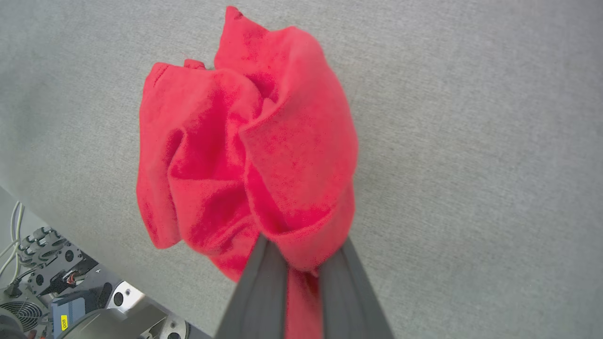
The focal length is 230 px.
Question: How far away from the viewer does the spot at pixel [80, 188] sit?
(A) 0.248 m
(B) 0.068 m
(C) 0.130 m
(D) 0.036 m
Answer: (A) 0.248 m

Question: What distance is there between the spot at pixel [549, 244] and the spot at pixel [91, 270]?
(A) 1.455 m
(B) 0.755 m
Answer: (B) 0.755 m

Question: Which sits in front relative to the camera, the spot at pixel [91, 270] or the spot at pixel [405, 180]?
(A) the spot at pixel [405, 180]
(B) the spot at pixel [91, 270]
Answer: (A) the spot at pixel [405, 180]

Question: Say the depth of the spot at pixel [466, 264].
(A) 0.369 m
(B) 0.178 m
(C) 0.767 m
(D) 1.594 m
Answer: (B) 0.178 m

Question: Based on this photo, what's the distance between the spot at pixel [405, 180] and the spot at pixel [414, 104]?
(A) 0.325 m
(B) 0.112 m
(C) 0.065 m
(D) 0.190 m
Answer: (C) 0.065 m

